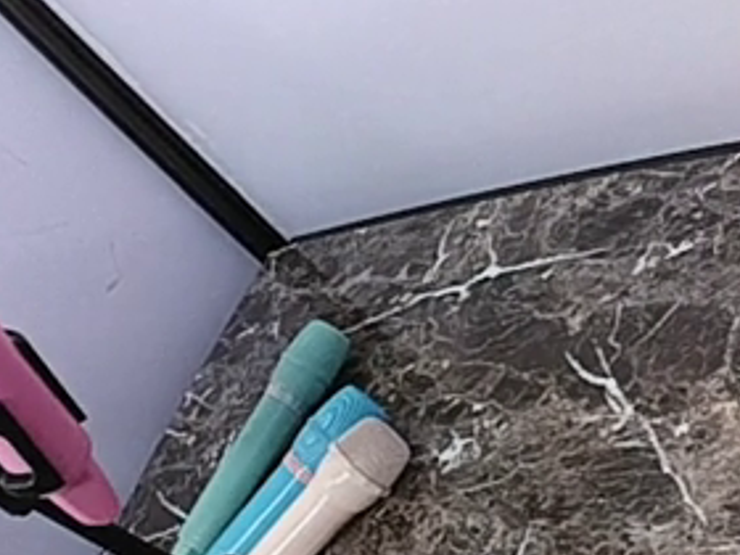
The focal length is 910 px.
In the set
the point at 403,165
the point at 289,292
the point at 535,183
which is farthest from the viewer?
the point at 289,292

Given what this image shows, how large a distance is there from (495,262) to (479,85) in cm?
14.1

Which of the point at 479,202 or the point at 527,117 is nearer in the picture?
the point at 527,117

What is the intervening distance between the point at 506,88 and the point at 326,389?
0.893 ft

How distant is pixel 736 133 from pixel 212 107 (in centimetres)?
49.9

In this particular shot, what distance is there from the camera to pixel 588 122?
0.67 metres

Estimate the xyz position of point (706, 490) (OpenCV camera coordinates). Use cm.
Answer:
(16.6, 10.4, 41.7)

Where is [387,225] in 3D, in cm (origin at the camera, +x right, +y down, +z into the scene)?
(1.6, -4.7, 83.3)

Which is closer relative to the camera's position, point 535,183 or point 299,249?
point 535,183

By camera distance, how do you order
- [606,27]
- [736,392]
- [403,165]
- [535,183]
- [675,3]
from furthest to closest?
1. [403,165]
2. [535,183]
3. [606,27]
4. [675,3]
5. [736,392]

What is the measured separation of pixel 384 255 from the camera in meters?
0.80

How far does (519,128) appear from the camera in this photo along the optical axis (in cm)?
71.2

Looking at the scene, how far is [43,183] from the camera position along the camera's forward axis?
87.0 centimetres

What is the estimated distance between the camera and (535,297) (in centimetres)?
61.3

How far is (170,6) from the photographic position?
787mm

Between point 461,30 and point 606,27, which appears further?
point 461,30

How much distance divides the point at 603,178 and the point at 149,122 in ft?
1.63

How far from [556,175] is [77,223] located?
18.67 inches

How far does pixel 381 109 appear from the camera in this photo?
2.531 ft

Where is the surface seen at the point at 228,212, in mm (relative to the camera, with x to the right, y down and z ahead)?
(-154, -71, 981)

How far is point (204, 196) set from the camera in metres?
0.97

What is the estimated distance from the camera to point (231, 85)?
841mm

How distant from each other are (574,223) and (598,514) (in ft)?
0.83
